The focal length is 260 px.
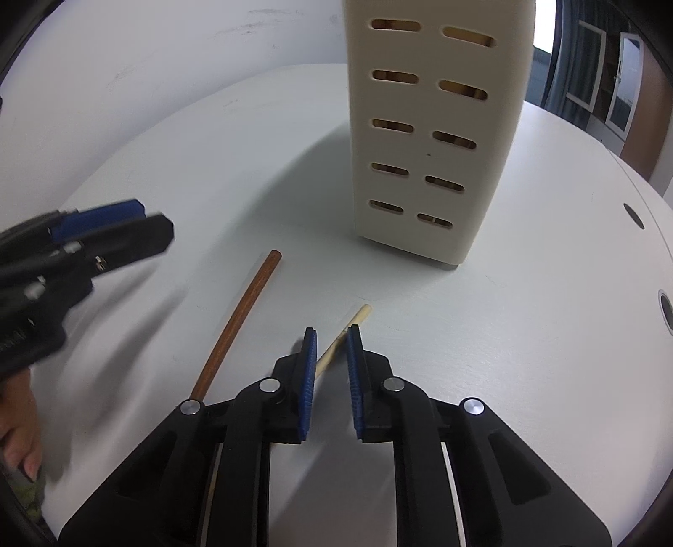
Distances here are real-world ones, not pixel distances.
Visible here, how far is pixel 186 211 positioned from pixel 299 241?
0.11 meters

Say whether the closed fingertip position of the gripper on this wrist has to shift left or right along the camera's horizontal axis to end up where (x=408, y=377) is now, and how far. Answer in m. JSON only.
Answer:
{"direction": "right", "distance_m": 0.031}

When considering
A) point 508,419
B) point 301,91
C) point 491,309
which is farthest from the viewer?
point 301,91

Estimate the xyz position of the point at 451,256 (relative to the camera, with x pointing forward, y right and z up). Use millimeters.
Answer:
(132, 63, 12)

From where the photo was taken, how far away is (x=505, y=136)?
7.2 cm

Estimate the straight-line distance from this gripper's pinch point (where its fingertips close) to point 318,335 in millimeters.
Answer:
18

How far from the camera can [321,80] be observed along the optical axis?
0.44m

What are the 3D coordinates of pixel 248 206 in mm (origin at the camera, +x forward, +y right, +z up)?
(177, -64, 52)

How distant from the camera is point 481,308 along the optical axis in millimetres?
121

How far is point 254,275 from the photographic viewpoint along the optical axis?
0.14m

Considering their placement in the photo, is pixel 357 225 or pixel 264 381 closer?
pixel 264 381

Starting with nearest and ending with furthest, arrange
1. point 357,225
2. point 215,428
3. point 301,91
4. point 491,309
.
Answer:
point 215,428
point 491,309
point 357,225
point 301,91

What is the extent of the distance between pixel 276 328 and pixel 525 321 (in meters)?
0.13

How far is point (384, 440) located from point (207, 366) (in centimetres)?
8.7

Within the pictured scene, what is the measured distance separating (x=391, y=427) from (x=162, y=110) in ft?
2.71

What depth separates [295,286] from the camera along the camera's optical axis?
0.442 feet

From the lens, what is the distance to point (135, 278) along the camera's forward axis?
0.470ft

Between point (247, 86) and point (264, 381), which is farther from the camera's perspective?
point (247, 86)

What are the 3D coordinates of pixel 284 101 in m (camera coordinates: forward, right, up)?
(0.349, -0.086, 0.290)

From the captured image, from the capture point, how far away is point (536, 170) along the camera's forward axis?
0.21 metres

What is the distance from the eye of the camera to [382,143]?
99mm

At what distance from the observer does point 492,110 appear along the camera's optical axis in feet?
0.21

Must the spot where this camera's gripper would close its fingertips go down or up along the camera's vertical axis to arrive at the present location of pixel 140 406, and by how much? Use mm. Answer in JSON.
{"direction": "down", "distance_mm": 31}

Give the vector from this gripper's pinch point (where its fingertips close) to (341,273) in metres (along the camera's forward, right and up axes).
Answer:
(0.009, 0.002, 0.038)

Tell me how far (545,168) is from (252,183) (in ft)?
1.08

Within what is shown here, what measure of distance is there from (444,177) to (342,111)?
10.54 inches

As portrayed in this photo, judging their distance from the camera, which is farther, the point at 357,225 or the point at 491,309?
the point at 357,225
